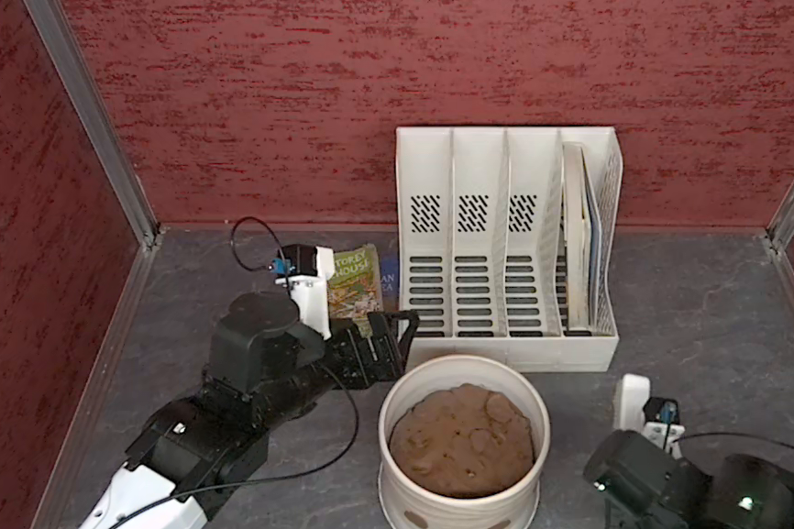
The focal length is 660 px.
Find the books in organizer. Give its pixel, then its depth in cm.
(582, 228), 91.8 cm
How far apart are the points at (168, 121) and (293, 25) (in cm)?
29.2
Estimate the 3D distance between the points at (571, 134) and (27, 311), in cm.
81.3
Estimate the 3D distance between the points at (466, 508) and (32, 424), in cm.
64.3
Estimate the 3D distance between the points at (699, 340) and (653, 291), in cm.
11.6
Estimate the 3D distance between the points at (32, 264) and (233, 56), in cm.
41.5
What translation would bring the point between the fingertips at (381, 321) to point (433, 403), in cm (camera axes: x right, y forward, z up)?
5.5, 17.0, -11.9
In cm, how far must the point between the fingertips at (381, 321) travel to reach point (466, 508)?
22.8
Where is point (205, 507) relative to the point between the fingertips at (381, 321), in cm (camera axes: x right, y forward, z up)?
-11.5, -22.0, -13.1
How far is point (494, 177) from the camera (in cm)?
104.9
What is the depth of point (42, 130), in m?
0.953
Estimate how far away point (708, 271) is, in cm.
118.5
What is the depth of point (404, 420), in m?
0.879
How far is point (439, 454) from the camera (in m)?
0.829
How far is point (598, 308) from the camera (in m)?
1.037
